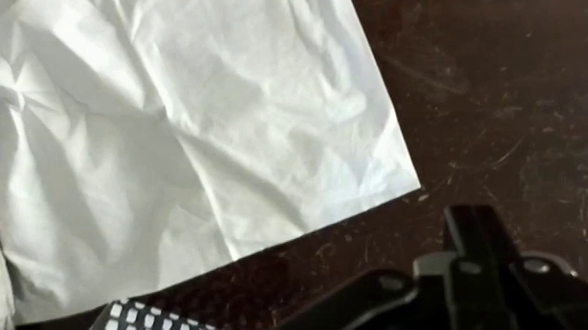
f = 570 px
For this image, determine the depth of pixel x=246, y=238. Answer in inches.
I'd estimate 11.1 inches.
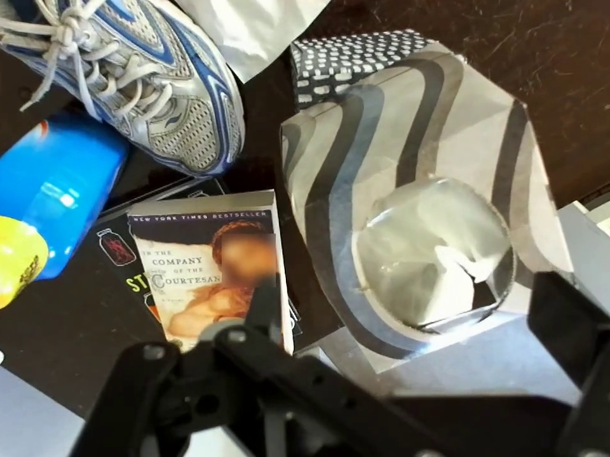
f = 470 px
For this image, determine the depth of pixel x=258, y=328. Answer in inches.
I'd estimate 4.9 inches.
